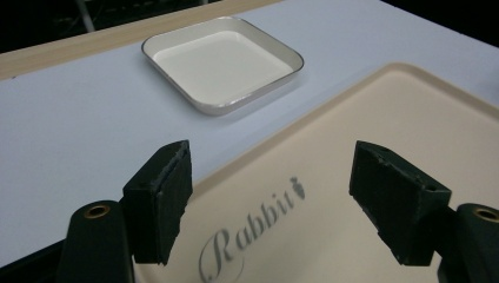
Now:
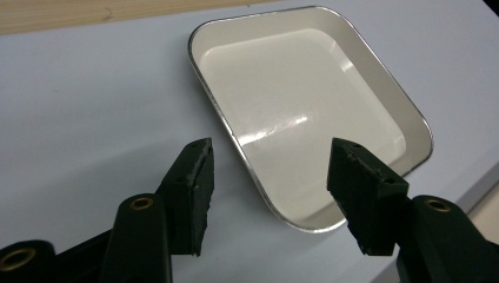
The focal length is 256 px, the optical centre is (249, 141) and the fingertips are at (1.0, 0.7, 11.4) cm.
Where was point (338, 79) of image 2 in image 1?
[248, 53]
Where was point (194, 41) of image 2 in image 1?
[146, 48]
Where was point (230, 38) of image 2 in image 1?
[169, 44]
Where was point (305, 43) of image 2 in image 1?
[221, 40]
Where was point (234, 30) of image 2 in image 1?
[171, 38]
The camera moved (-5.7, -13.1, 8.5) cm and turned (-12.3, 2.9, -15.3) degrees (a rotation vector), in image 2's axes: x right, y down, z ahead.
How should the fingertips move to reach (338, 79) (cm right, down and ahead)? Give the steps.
In image 1: (248, 53)
Lens distortion: small
Without the rotation = (248, 53) rotated by (12.3, -2.9, 15.3) degrees = (268, -12)
Disparity in y = -12 - 79 = -91 px
Pixels from centre = -12 - 141 = -153 px
Depth = (focal length · move down - pixels from centre · move ahead) / disparity = (256 · (-13.1) - (-153) · 8.5) / (-91) = (-3353.6 - (-1300.5)) / (-91) = -2053.1 / (-91) = 22.6 cm
Right of the camera = (x - centre x) · depth / focal length = (338 - 249) · 22.6 / 256 = 7.9 cm
Down from the camera = (y - centre y) · depth / focal length = (79 - 141) · 22.6 / 256 = -5.5 cm
From the fingertips = (right, down, depth) - fingertips = (7.9, -5.5, 22.6) - (1.0, 0.7, 11.4) = (6.9, -6.2, 11.2) cm
Is that point where the fingertips would close? no
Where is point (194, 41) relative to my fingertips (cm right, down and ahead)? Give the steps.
In image 1: (146, 48)
Lens distortion: small
Without the rotation = (146, 48) rotated by (12.3, -2.9, 15.3) degrees = (157, -54)
Disparity in y = -54 - 41 = -95 px
Pixels from centre = -54 - 141 = -195 px
Depth = (focal length · move down - pixels from centre · move ahead) / disparity = (256 · (-13.1) - (-195) · 8.5) / (-95) = (-3353.6 - (-1657.5)) / (-95) = -1696.1 / (-95) = 17.9 cm
Right of the camera = (x - centre x) · depth / focal length = (194 - 249) · 17.9 / 256 = -3.8 cm
Down from the camera = (y - centre y) · depth / focal length = (41 - 141) · 17.9 / 256 = -7.0 cm
From the fingertips = (right, down, depth) - fingertips = (-3.8, -7.0, 17.9) - (1.0, 0.7, 11.4) = (-4.8, -7.7, 6.5) cm
Is that point where the fingertips would close? no
